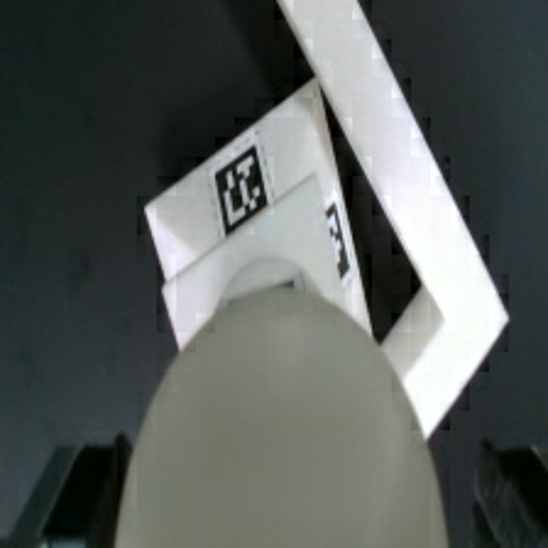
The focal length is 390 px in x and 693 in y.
Could you tell me how far apart pixel (72, 289) and pixel (231, 174) really are? Tell me briefly. Answer: ~94 mm
Say the depth of pixel (319, 285). Tell me briefly. Answer: Maybe 136 mm.
Is pixel (11, 478) or is pixel (431, 57) the farther one from the camera? Answer in a sentence. Answer: Pixel (11, 478) is further.
Calculate the distance from pixel (431, 57) to pixel (11, 478). Tell me briefly. Answer: Approximately 257 mm.
Depth to pixel (72, 289), please. Answer in a sentence. Answer: It's 202 mm away.
Find the depth of pixel (187, 94). Tell me briefly. Answer: About 186 mm from the camera.
Can you tell how far pixel (514, 187) is from the camera? Answer in a sentence. Answer: The depth is 189 mm.
How far does pixel (231, 174) lie from the point of view of this shot? Answer in a sentence. Answer: It's roughly 178 mm from the lens.
